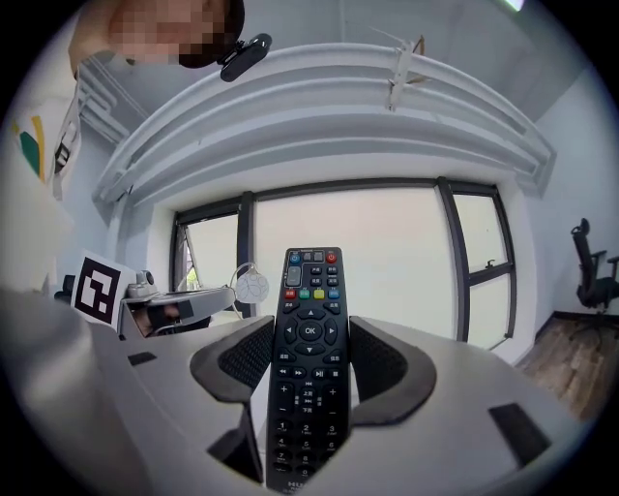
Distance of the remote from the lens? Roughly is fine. approx. 10 centimeters
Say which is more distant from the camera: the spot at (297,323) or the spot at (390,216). the spot at (390,216)
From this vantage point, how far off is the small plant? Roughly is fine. This photo doesn't show any small plant.
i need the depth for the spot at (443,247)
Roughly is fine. approx. 94 centimeters
